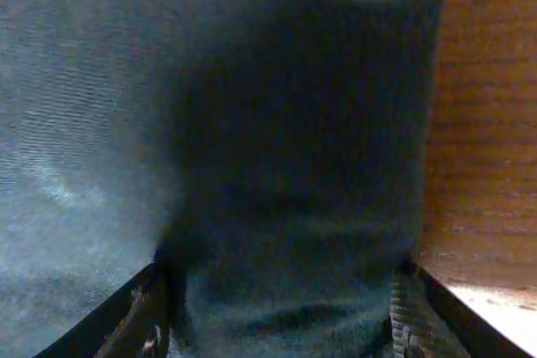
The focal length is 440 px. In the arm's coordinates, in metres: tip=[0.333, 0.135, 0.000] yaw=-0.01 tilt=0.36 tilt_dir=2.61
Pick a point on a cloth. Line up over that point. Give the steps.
Cloth: at (118, 110)
Where the gripper would land: (275, 298)
Gap right in the picture ≈ -0.032 m
Gap up in the picture ≈ 0.041 m
Picture right, in the arm's axes = (cos(yaw), sin(yaw)) = (cos(-0.01), sin(-0.01)) = (1.000, -0.010)
Picture up, in the arm's axes = (-sin(yaw), cos(yaw)) = (0.010, 1.000)
Move = gap right · picture right + gap up · picture up = -0.032 · (1.000, -0.010) + 0.041 · (0.010, 1.000) = (-0.032, 0.041) m
Goal = tip + move = (0.333, 0.135) + (-0.032, 0.041) = (0.301, 0.176) m
Length of the move = √((-0.032)² + 0.041²) = 0.052 m
Already lined up (within 0.02 m)? 0.052 ≥ 0.02, so no
